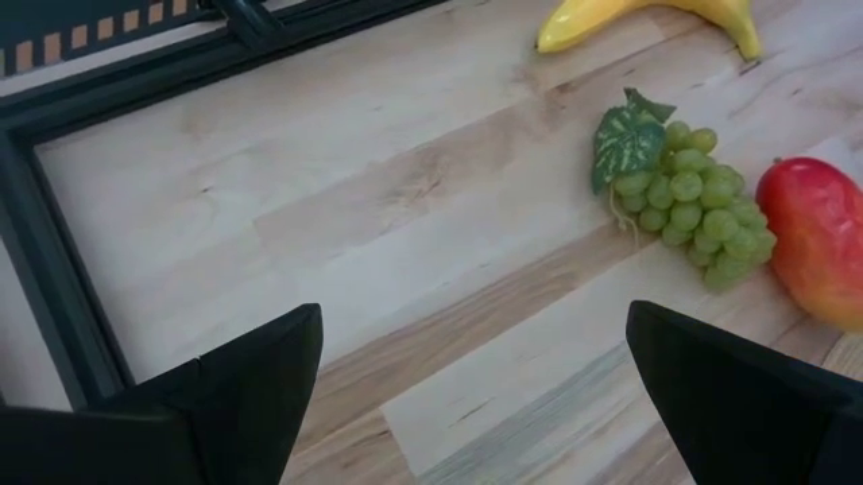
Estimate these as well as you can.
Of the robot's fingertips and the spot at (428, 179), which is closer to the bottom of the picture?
The robot's fingertips.
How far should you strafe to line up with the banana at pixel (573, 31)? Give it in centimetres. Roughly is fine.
Right: 9 centimetres.
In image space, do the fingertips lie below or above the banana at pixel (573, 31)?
Below.
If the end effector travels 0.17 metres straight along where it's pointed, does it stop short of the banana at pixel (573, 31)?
Yep.
